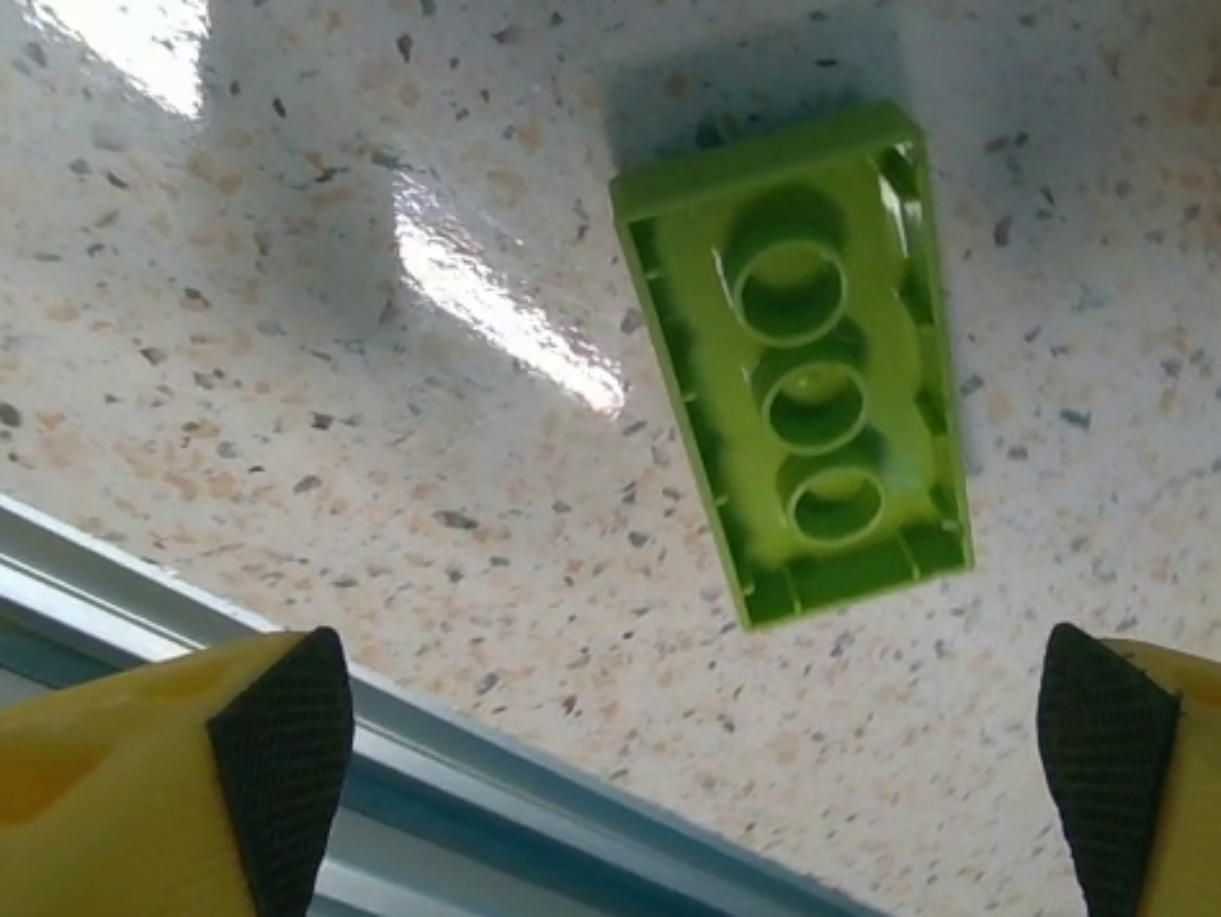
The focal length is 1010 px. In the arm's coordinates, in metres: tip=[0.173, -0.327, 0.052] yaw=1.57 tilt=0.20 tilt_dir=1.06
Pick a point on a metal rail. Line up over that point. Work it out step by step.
Metal rail: at (14, 580)
Spot straight below the gripper: (640, 412)
Offset right in the picture ≈ -0.085 m
Offset up in the picture ≈ -0.023 m
Picture right, in the arm's axes = (cos(yaw), sin(yaw)) = (cos(1.57), sin(1.57)) = (0.001, 1.000)
Picture up, in the arm's axes = (-sin(yaw), cos(yaw)) = (-1.000, 0.001)
Move = offset right * picture right + offset up * picture up = -0.085 * (0.001, 1.000) + (-0.023) * (-1.000, 0.001) = (0.023, -0.085) m
Target = tip + move = (0.173, -0.327) + (0.023, -0.085) = (0.196, -0.412) m
Distance to move = sqrt(0.023^2 + (-0.085)^2) = 0.088 m
Lined up to begin with (within 0.02 m)? 0.088 >= 0.02, so no
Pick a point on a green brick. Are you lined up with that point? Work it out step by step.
Green brick: at (799, 359)
Spot straight below the gripper: (640, 412)
Offset right in the picture ≈ 0.017 m
Offset up in the picture ≈ 0.014 m
Picture right, in the arm's axes = (cos(yaw), sin(yaw)) = (cos(1.57), sin(1.57)) = (0.001, 1.000)
Picture up, in the arm's axes = (-sin(yaw), cos(yaw)) = (-1.000, 0.001)
Move = offset right * picture right + offset up * picture up = 0.017 * (0.001, 1.000) + 0.014 * (-1.000, 0.001) = (-0.014, 0.017) m
Target = tip + move = (0.173, -0.327) + (-0.014, 0.017) = (0.159, -0.310) m
Distance to move = sqrt((-0.014)^2 + 0.017^2) = 0.022 m
Lined up (within 0.02 m)? 0.022 >= 0.02, so no
